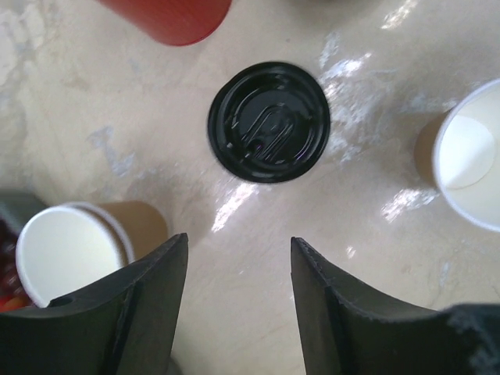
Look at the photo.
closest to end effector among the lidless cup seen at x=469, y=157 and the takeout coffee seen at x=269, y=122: the takeout coffee
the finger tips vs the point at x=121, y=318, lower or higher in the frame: higher
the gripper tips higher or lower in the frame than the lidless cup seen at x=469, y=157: lower
